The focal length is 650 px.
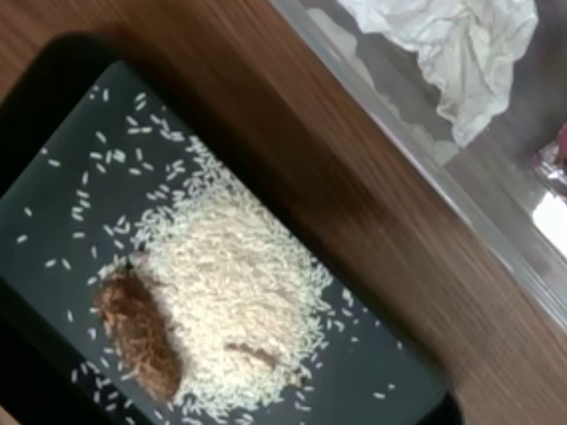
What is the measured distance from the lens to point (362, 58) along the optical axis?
1.015 feet

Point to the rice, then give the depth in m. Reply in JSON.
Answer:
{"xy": [240, 300], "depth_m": 0.354}

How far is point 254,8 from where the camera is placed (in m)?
0.33

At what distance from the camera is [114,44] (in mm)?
357

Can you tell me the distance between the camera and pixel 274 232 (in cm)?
34.2

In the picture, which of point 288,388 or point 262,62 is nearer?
point 262,62

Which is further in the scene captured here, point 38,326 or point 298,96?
point 38,326

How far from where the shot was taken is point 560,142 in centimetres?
27.1

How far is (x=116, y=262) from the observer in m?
0.37

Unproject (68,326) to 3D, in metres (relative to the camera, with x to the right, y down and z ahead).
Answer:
(-0.120, 0.066, 0.390)

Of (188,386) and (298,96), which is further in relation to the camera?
(188,386)

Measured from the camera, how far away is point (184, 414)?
0.38 m

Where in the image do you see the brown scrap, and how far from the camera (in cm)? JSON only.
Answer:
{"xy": [142, 340], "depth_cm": 35.7}

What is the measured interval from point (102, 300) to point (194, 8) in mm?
159

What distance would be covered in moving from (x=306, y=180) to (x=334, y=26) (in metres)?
0.08

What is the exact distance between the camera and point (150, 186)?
0.36 metres

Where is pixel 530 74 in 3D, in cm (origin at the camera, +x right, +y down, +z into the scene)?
(11.6, -6.5, 29.6)

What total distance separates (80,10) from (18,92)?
0.06m

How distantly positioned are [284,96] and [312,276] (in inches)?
3.65
